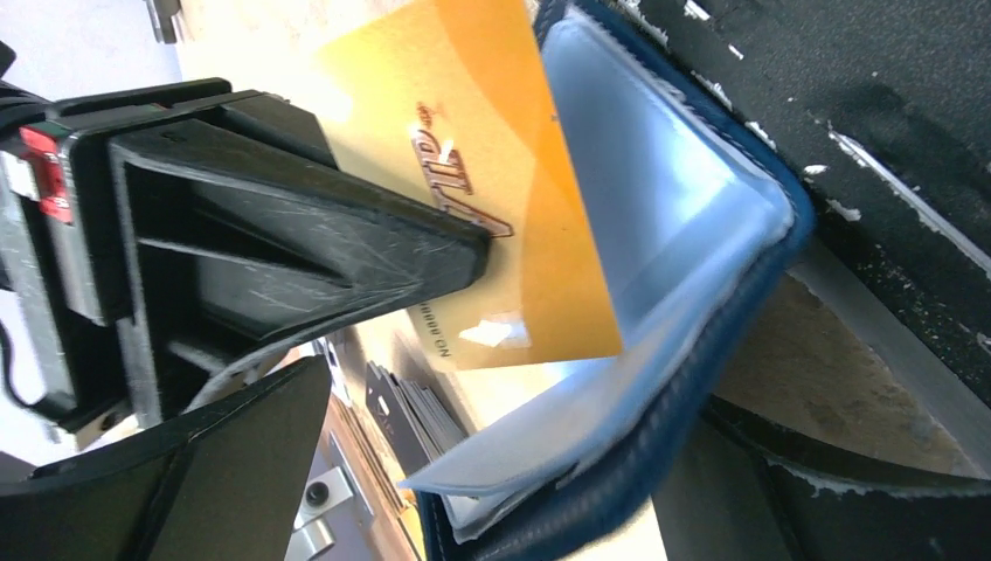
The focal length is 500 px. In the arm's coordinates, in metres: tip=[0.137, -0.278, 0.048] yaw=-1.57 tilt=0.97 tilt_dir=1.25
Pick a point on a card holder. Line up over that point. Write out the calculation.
Card holder: pixel (697, 201)
Where the gripper would land: (571, 322)
Offset right in the picture ≈ 0.037 m
Offset up in the picture ≈ 0.057 m
Picture right, in the arm's axes = (cos(yaw), sin(yaw)) = (cos(-1.57), sin(-1.57)) = (0.001, -1.000)
Picture up, in the arm's axes = (-sin(yaw), cos(yaw)) = (1.000, 0.001)
Move = offset right × picture right + offset up × picture up = 0.037 × (0.001, -1.000) + 0.057 × (1.000, 0.001) = (0.057, -0.037) m
New position = tip + move = (0.137, -0.278) + (0.057, -0.037) = (0.194, -0.315) m
Length of the move = √(0.057² + (-0.037)²) = 0.068 m
Lined up before moving (within 0.02 m)? 0.068 ≥ 0.02, so no
